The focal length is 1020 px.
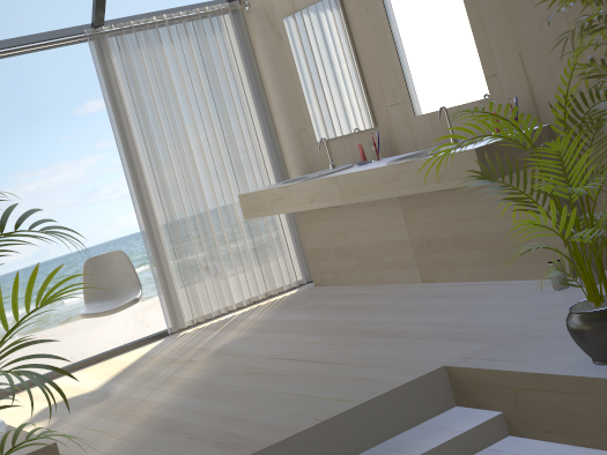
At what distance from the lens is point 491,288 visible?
5.56 m

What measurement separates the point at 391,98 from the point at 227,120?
138cm

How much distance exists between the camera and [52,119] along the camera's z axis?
54.3 ft

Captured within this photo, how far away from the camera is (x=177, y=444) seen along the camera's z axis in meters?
4.18

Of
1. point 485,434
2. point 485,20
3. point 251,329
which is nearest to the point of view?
point 485,434

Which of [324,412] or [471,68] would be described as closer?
[324,412]

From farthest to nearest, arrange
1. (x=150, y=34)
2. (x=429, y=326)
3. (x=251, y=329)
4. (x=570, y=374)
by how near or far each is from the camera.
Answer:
(x=150, y=34) → (x=251, y=329) → (x=429, y=326) → (x=570, y=374)

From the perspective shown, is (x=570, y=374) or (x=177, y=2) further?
(x=177, y=2)

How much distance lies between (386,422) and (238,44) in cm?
377

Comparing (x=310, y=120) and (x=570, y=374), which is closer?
(x=570, y=374)

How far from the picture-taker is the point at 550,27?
505 cm

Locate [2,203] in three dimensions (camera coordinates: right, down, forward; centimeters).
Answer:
(-484, -38, 1629)

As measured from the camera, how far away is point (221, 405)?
181 inches

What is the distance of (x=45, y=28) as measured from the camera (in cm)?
1649

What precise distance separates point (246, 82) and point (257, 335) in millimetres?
2022

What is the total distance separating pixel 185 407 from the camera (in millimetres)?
4763

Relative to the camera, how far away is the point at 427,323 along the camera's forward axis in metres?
5.12

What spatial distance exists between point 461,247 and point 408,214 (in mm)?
448

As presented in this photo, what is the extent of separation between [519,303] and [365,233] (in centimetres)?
172

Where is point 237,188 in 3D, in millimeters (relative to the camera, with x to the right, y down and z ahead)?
(-457, -269, 7078)

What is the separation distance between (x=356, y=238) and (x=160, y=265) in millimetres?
1297

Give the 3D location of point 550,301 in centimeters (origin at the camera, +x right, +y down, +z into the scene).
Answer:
(115, 34, 488)

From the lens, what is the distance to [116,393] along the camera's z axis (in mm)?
5490
